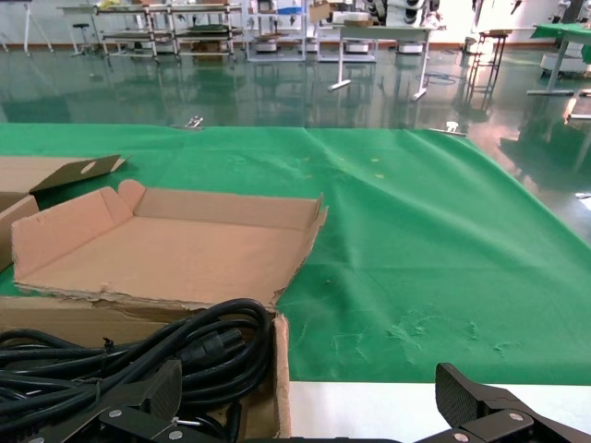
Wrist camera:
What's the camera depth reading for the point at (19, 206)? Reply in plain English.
Roughly 38.6 cm from the viewpoint.
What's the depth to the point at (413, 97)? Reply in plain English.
It's roughly 316.4 cm from the lens.
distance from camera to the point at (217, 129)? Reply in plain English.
About 71.9 cm.
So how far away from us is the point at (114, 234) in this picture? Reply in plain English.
The depth is 40.5 cm.
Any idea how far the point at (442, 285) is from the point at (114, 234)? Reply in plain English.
Close to 35.4 cm.
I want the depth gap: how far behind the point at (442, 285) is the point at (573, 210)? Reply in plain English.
The point at (573, 210) is farther by 133.1 cm.
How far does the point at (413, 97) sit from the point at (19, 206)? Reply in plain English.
Looks like 326.2 cm.
